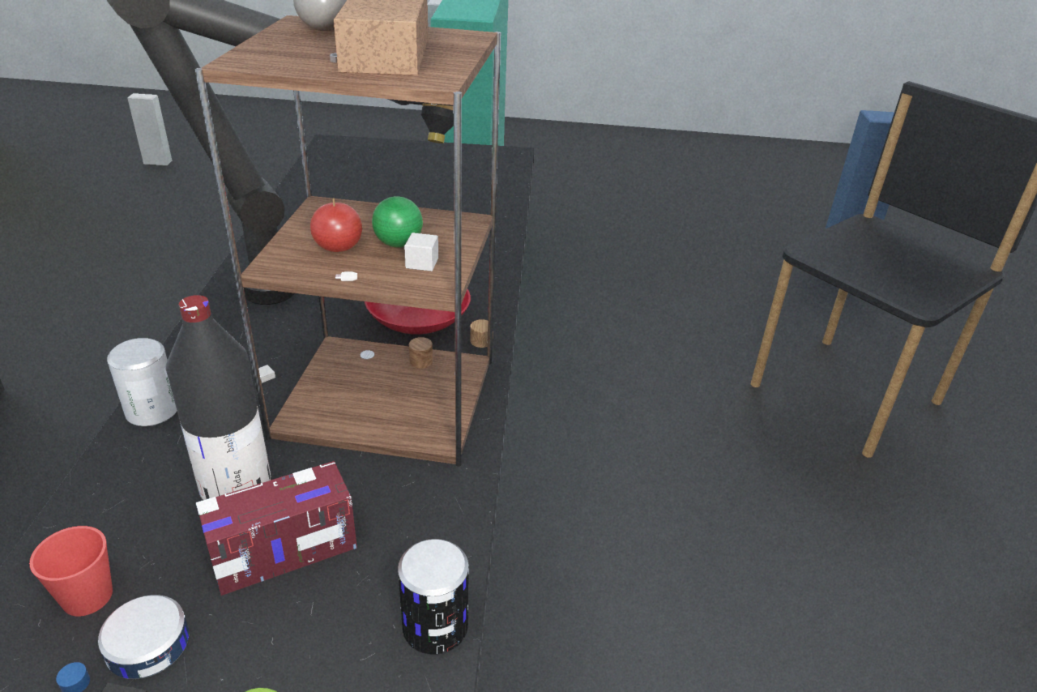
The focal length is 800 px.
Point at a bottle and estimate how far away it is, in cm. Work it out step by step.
Pixel: (215, 403)
Edge pixels: (175, 404), (252, 383)
Size in the image = sqrt((252 - 175)**2 + (404 - 383)**2) = 80 px
True size ~ 8.6 cm
Distance from the camera = focal length * true size / size in the image = 800 * 8.6 / 80 = 86.0 cm
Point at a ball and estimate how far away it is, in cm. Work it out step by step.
Pixel: (396, 221)
Edge pixels: (378, 236), (415, 205)
Size in the image = sqrt((415 - 378)**2 + (236 - 205)**2) = 48 px
True size ~ 6.3 cm
Distance from the camera = focal length * true size / size in the image = 800 * 6.3 / 48 = 105.0 cm
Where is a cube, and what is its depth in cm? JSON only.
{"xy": [421, 252], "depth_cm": 100.5}
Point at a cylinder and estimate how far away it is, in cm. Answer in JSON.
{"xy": [420, 352], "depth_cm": 125.3}
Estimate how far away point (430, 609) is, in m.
0.82
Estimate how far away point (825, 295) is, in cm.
287.3
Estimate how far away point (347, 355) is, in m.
1.29
